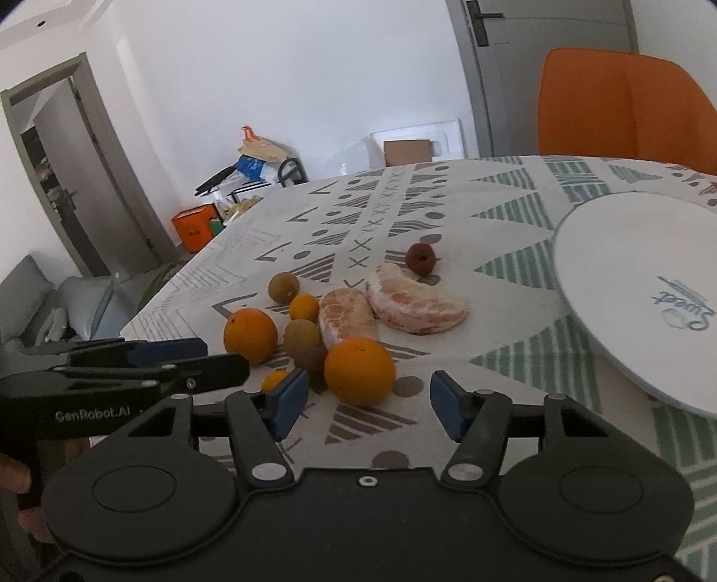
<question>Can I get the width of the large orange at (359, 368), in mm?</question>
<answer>39 mm wide.</answer>
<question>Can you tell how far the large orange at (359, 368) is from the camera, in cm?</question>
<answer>Somewhere near 17.1 cm.</answer>
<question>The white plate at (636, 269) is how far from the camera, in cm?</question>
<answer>18.2 cm or so.</answer>
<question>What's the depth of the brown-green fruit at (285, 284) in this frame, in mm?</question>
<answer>Maybe 271 mm.</answer>
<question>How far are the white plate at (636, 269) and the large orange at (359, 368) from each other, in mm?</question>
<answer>The distance is about 204 mm.</answer>
